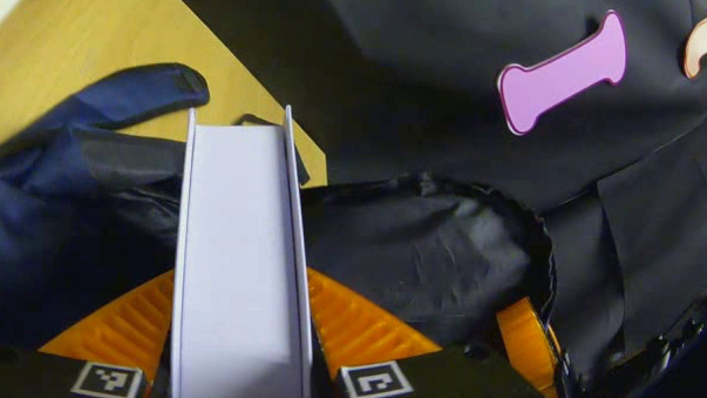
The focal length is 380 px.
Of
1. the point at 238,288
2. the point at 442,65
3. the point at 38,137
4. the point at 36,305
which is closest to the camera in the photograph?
the point at 238,288

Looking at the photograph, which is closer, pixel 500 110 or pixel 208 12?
pixel 208 12

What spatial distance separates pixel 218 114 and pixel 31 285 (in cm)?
34.3

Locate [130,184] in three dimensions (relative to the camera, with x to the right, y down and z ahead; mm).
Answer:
(-152, -5, 223)

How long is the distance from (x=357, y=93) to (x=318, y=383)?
523 millimetres

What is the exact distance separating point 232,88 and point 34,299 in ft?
1.35

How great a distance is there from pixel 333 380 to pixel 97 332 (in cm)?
6.8

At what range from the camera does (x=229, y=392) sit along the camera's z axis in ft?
0.30

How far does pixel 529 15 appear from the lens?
43.0 centimetres

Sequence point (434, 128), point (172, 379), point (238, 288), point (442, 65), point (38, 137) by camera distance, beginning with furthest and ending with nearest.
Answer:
1. point (434, 128)
2. point (442, 65)
3. point (38, 137)
4. point (238, 288)
5. point (172, 379)

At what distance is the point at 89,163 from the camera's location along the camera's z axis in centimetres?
19.5

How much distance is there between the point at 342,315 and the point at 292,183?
0.178ft

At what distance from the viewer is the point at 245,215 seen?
0.12 metres

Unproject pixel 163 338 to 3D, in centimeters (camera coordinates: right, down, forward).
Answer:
(-5.0, 4.9, 9.1)

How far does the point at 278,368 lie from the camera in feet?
0.32

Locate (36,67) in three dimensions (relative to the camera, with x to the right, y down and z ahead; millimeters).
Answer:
(-239, -105, 189)

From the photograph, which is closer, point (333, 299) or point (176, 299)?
point (176, 299)

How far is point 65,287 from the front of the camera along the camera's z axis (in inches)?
6.59

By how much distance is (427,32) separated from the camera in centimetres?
44.9

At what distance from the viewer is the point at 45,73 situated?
7.76 inches

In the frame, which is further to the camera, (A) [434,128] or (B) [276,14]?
(A) [434,128]

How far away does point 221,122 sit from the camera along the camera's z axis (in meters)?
0.44
